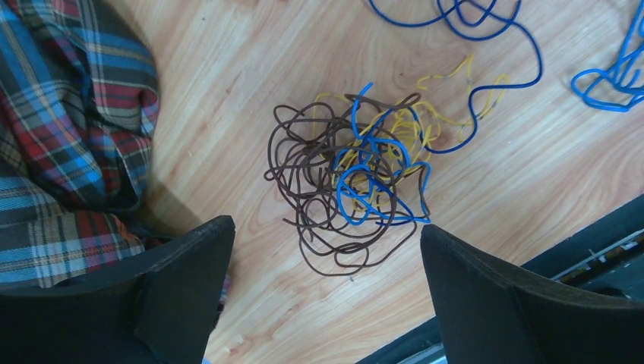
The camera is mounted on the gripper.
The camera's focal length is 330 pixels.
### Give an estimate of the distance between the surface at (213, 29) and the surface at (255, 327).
That's roughly 0.275 metres.

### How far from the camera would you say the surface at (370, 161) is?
Somewhere near 0.235 metres.

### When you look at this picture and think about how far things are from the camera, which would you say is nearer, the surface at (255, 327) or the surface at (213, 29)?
Should be the surface at (213, 29).

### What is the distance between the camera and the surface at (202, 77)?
Looks like 0.246 metres.

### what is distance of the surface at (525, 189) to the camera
It's about 0.225 metres away.

